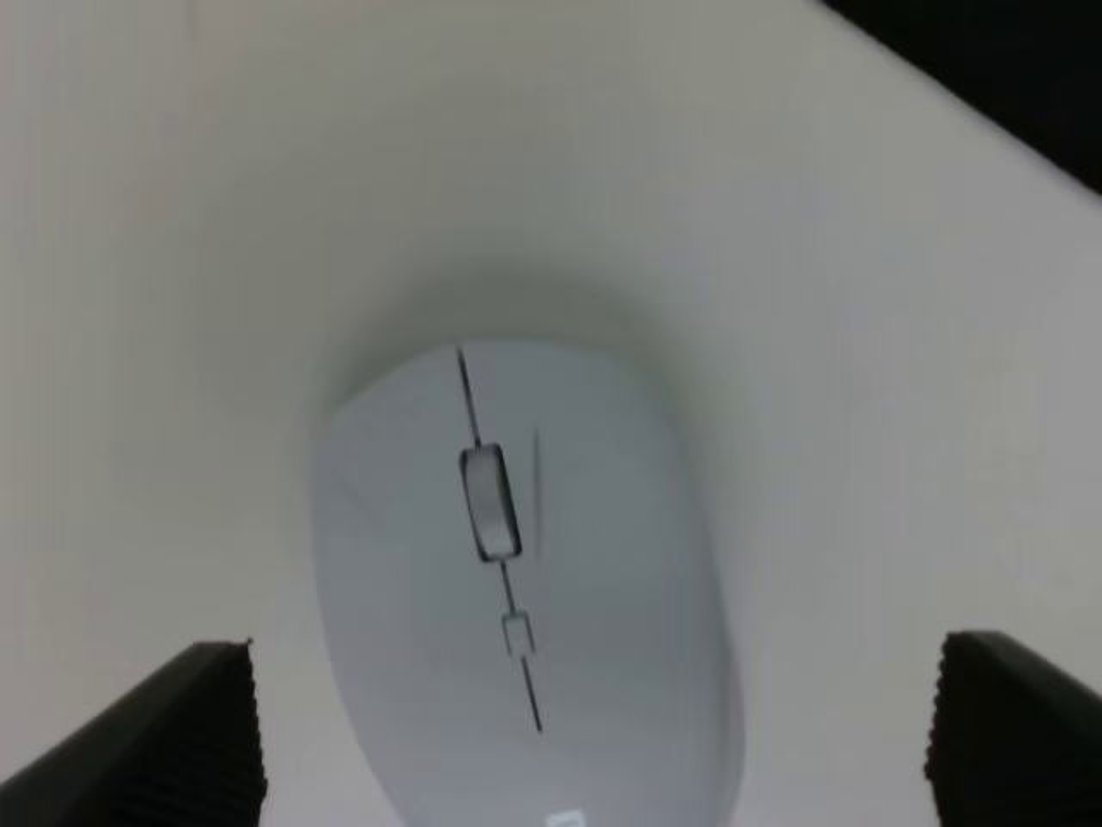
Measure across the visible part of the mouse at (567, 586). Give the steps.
True size ≈ 6.2 cm
Opposite edges: (325, 631), (711, 560)
Size in pixels = √((711 - 325)² + (631 - 560)²) = 392 px
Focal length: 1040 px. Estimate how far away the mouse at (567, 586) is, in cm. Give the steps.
Distance = focal length × true size / size in pixels = 1040 × 6.2 / 392 = 16.4 cm
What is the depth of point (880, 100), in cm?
15.0
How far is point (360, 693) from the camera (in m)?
0.17
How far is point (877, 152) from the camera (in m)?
0.15
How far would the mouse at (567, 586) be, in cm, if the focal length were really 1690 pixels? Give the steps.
Distance = focal length × true size / size in pixels = 1690 × 6.2 / 392 = 26.7 cm
